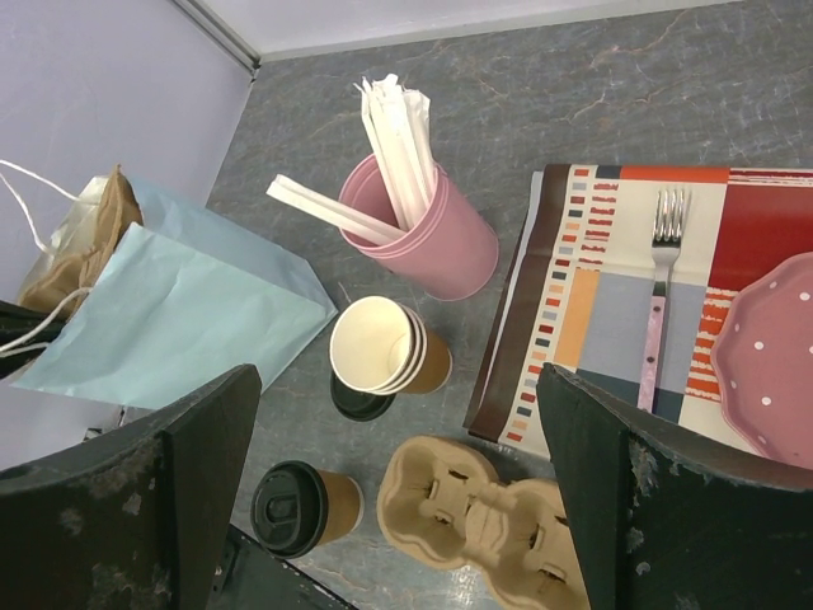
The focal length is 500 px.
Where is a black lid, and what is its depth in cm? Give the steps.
Pixel: (288, 505)
Edges: (289, 461), (289, 558)
Apparent span = 558 - 461 = 97 px
Real span ≈ 8.7 cm
Depth = focal length * real span / apparent span = 500 * 8.7 / 97 = 44.8 cm
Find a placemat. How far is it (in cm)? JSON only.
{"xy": [574, 304], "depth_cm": 49.0}
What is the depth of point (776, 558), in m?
0.06
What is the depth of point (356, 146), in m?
0.71
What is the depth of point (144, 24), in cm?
78.8
